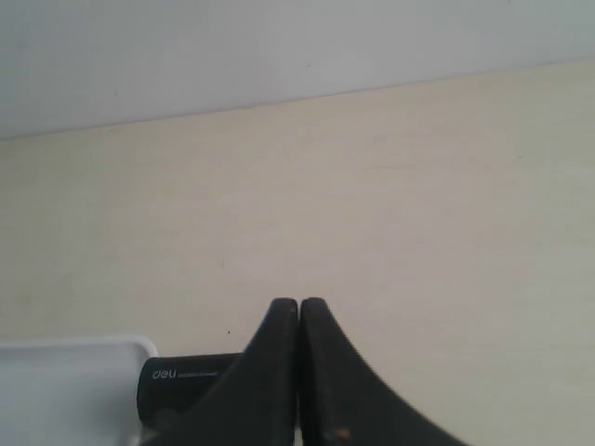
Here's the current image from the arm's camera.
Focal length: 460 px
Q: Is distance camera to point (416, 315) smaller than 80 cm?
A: yes
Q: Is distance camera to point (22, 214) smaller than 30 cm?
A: no
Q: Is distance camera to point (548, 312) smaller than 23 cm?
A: no
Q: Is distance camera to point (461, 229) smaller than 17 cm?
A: no
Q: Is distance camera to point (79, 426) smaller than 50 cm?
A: yes
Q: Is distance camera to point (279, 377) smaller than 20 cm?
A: yes
